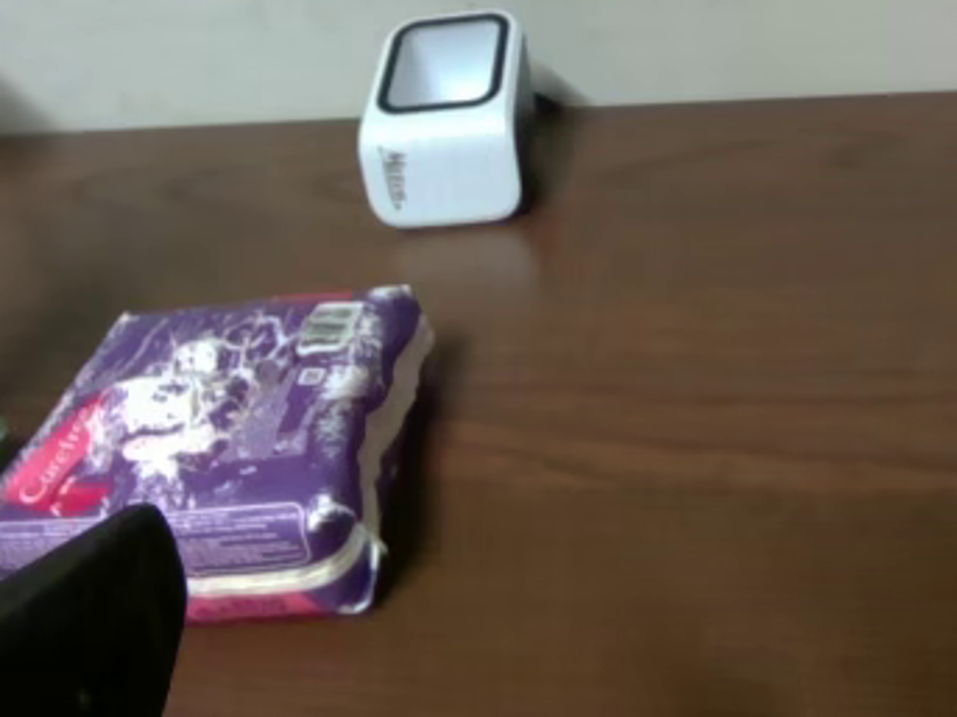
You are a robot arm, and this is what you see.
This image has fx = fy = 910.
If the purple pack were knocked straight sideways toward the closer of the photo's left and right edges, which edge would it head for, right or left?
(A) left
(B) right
A

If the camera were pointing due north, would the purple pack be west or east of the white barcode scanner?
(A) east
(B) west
B

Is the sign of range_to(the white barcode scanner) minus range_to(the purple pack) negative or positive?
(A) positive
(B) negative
A

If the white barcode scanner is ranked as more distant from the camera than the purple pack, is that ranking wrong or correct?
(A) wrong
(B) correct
B

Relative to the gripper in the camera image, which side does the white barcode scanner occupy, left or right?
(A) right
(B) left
B

